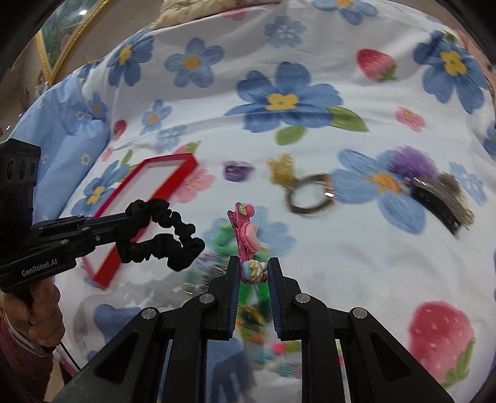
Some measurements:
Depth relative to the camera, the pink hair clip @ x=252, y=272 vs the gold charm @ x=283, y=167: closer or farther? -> closer
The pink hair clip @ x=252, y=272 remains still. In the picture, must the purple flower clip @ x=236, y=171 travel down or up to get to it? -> down
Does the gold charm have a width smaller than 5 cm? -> Yes
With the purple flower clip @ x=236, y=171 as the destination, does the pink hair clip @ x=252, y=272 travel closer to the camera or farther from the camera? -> farther
